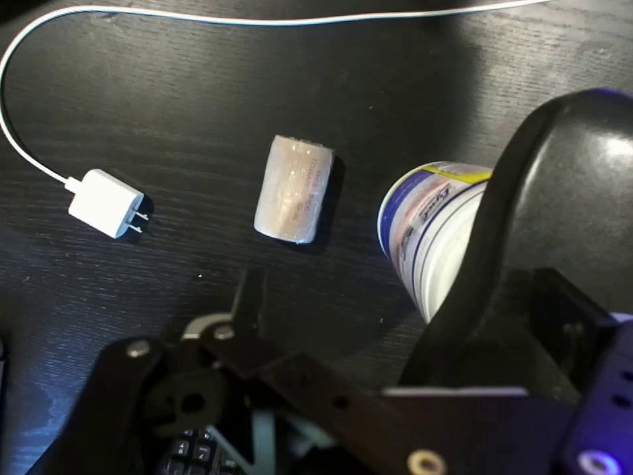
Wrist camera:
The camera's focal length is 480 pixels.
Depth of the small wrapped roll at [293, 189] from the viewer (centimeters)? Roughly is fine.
approx. 37 cm
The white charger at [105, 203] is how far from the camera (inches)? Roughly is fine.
approx. 16 in
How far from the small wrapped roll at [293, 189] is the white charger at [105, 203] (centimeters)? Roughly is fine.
approx. 16 cm
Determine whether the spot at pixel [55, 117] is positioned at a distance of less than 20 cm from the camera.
nope
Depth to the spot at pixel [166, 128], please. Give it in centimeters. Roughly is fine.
approx. 41 cm
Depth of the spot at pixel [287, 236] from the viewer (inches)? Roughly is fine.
approx. 15 in
